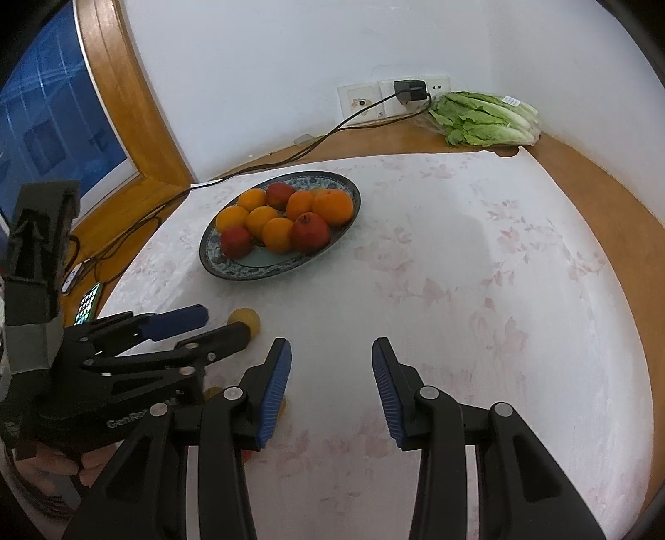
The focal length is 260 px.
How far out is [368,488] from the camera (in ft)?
0.338

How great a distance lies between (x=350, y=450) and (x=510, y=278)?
162 millimetres

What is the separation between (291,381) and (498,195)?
0.265 meters

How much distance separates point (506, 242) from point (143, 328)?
291 mm

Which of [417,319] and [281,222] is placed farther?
[281,222]

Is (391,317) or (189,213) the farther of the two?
(189,213)

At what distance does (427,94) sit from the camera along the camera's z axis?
358 millimetres

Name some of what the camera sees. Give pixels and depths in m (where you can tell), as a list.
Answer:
- phone [88, 306]
- yellow fruit [246, 319]: 0.171 m

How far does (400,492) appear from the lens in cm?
9.8

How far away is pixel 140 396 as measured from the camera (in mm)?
70

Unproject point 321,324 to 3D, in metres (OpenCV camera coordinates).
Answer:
(-0.009, 0.031, 0.178)

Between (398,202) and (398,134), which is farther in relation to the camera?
(398,134)

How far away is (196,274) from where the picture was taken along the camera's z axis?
247 millimetres

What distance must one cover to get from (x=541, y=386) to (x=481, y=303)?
0.240ft

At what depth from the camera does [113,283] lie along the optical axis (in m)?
0.306

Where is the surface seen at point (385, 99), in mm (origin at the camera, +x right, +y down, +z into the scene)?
(102, -364, 417)

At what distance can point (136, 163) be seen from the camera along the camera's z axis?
1.157ft

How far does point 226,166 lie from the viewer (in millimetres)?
448
